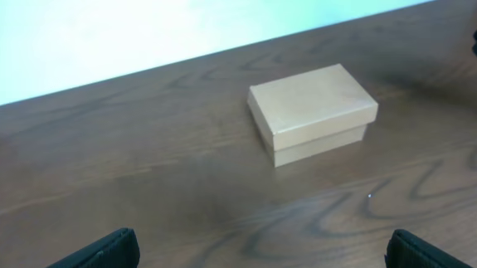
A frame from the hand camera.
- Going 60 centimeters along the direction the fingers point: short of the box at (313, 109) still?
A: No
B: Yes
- A
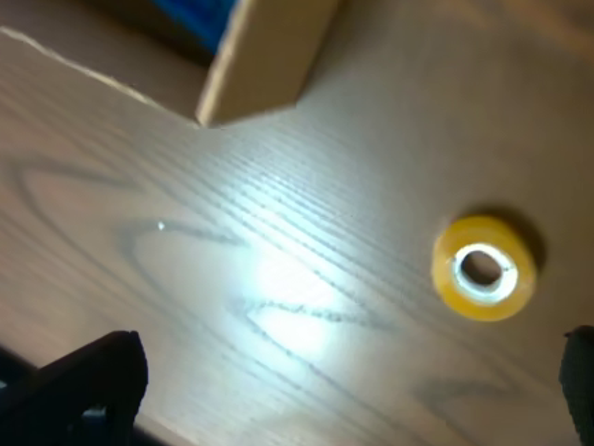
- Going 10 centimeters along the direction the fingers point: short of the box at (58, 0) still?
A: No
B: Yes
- B
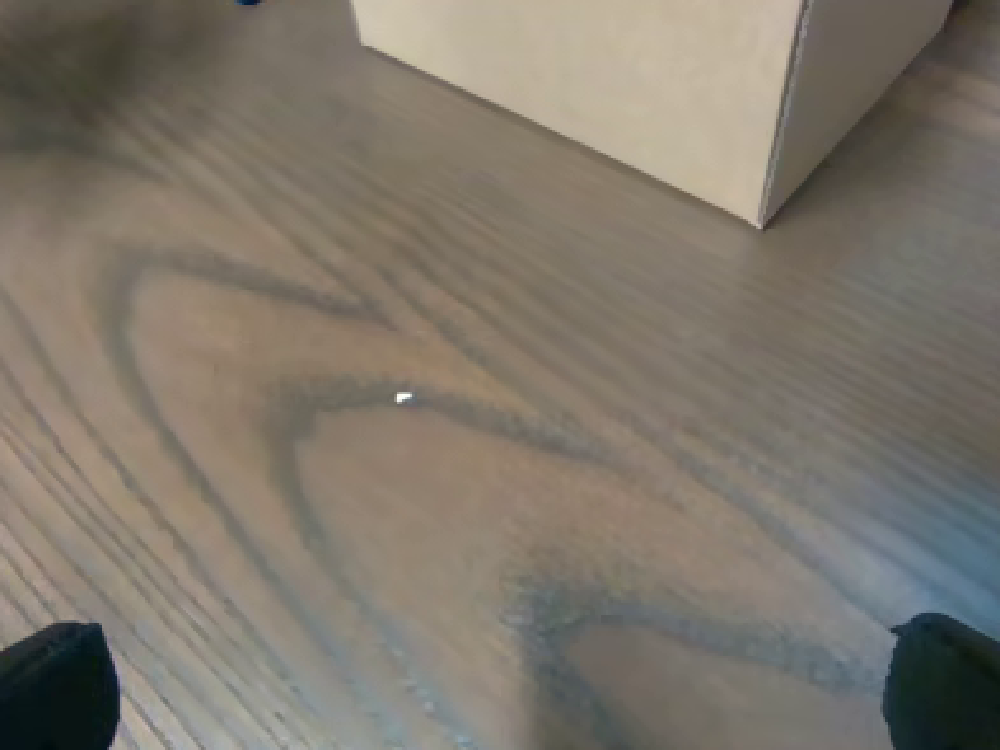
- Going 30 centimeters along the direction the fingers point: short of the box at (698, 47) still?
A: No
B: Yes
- A
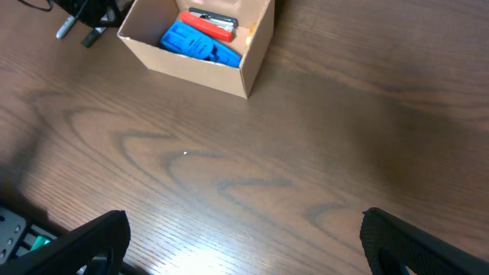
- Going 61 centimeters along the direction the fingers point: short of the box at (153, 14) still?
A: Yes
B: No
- B
